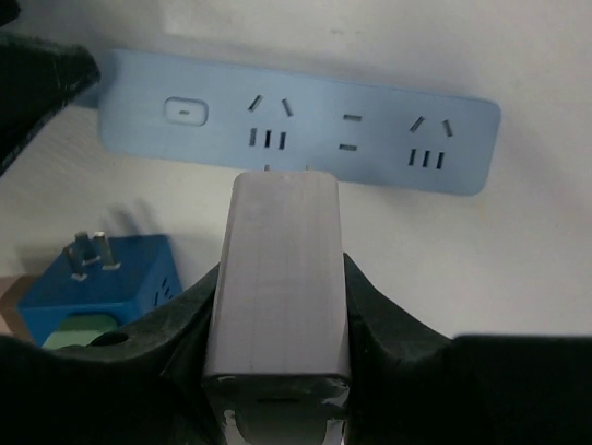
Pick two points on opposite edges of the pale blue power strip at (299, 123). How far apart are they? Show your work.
Physical span ≈ 17.1 cm
Edges: (99, 98), (492, 149)
Apparent span = √((492 − 99)² + (149 − 98)²) = 396 px
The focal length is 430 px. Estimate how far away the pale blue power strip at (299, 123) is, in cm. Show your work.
Depth = focal length × physical span ÷ apparent span = 430 × 17.1 ÷ 396 = 18.6 cm
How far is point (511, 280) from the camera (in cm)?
26.0
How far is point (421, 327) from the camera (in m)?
0.083
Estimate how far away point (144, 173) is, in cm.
22.9
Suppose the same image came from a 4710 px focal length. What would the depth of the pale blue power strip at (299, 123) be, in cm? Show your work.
Depth = focal length × physical span ÷ apparent span = 4710 × 17.1 ÷ 396 = 203.4 cm
